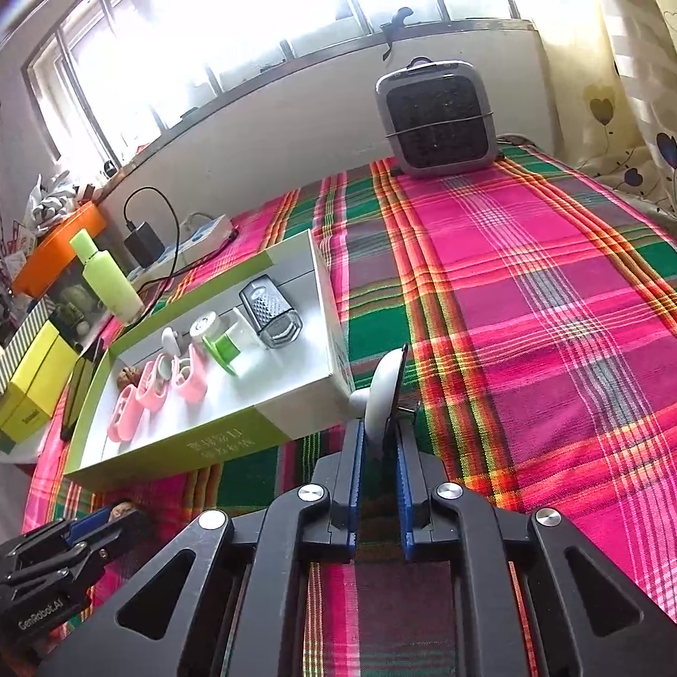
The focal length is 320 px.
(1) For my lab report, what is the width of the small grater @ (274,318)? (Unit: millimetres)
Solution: Close to 26mm.
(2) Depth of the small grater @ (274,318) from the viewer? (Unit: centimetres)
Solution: Depth: 18.4cm.
